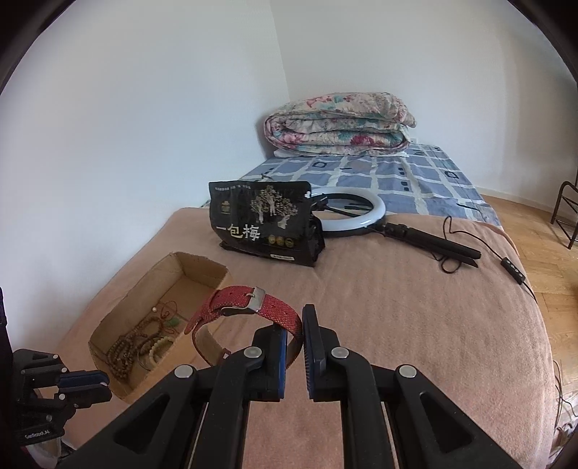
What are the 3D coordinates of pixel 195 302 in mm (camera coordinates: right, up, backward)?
(-168, -92, -362)

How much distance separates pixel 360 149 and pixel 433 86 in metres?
0.79

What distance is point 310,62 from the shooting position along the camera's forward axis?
109.3 centimetres

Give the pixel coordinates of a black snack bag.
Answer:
(265, 222)

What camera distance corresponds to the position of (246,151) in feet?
3.31

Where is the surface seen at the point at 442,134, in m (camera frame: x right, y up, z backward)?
(1.012, 0.770, -1.070)

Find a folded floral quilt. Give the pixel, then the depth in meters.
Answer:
[339, 125], 0.921 meters

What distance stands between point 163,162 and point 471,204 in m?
0.99

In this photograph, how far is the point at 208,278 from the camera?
1.247 feet

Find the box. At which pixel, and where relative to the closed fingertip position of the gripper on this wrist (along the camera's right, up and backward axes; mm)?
(144,285), offset (-273, -29, -218)

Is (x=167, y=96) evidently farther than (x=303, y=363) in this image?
Yes

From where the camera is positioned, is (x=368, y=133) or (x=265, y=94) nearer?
(x=368, y=133)

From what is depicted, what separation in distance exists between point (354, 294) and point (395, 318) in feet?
0.25

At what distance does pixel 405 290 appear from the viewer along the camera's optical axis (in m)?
0.32

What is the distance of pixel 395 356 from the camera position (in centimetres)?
23.5

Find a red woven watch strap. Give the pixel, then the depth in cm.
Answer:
[243,302], 9.9 cm

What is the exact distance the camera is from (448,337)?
23.1 centimetres

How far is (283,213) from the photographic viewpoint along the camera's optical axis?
38.1 centimetres

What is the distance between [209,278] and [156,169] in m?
0.47

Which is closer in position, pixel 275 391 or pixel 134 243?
pixel 275 391

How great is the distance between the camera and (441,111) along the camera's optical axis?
0.97 meters

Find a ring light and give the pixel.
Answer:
(356, 215)
